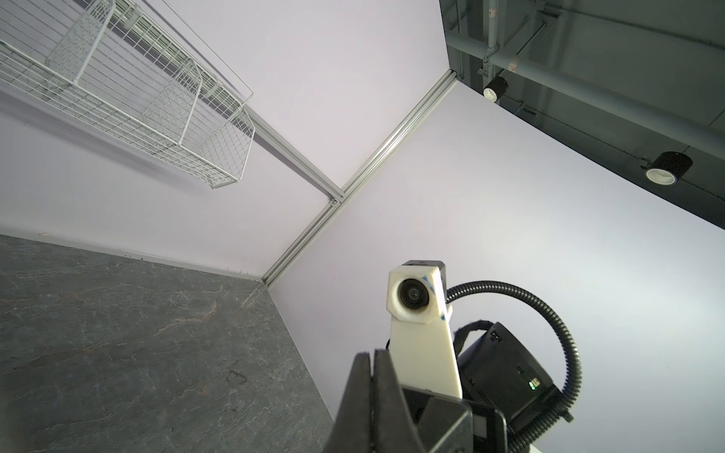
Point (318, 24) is 609 mm above the work surface.
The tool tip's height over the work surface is 392 mm.
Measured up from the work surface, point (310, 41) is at 576 mm.
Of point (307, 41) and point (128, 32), point (128, 32) is lower.
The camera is 435 mm above the work surface.
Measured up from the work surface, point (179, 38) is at 401 mm.
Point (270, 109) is 422 mm above the work surface.
